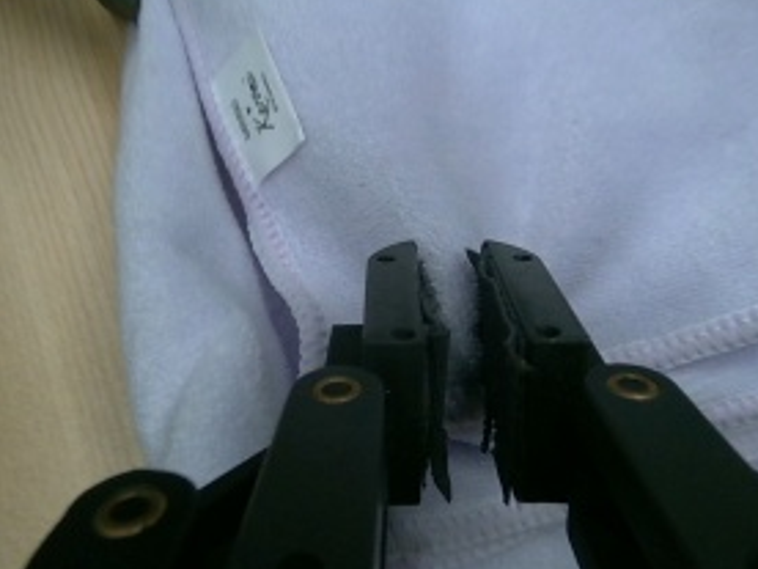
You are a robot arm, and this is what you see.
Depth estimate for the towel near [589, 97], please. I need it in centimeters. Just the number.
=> 18.7
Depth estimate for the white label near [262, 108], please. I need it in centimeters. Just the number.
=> 16.7
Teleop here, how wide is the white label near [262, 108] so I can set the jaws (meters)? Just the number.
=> 0.021
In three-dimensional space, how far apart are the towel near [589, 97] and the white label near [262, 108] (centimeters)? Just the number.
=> 10.0
